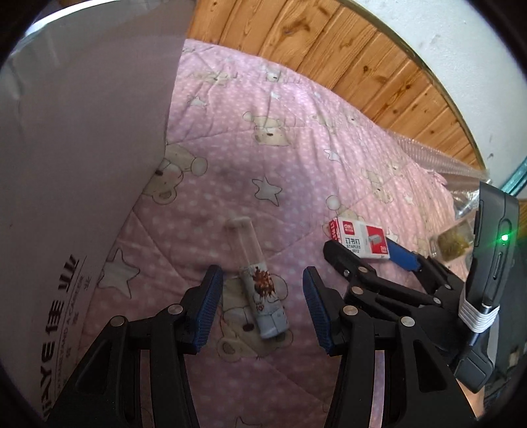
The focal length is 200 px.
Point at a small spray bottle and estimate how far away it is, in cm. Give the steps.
Position in the image: (266, 305)
Edges: (242, 281), (268, 272)
Apparent size = √((268 - 242)² + (281 - 272)²) = 28 px
Actual size ≈ 1.7 cm
Distance from the camera = focal length × actual size / apparent size = 200 × 1.7 / 28 = 12.1 cm
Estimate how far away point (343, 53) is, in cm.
29.3
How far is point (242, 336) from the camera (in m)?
0.108
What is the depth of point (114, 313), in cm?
8.4
